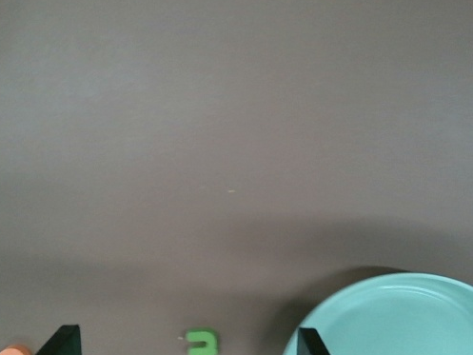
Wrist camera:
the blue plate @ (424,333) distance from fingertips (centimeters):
23
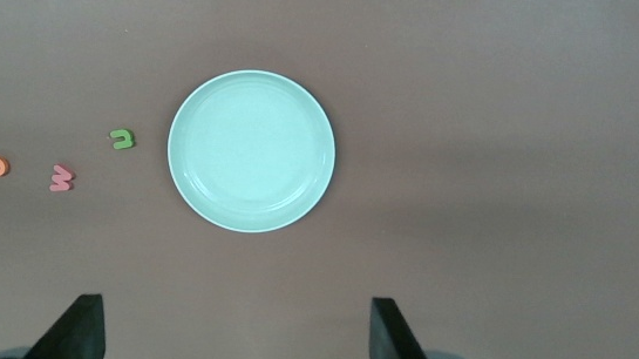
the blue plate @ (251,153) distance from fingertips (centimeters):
40
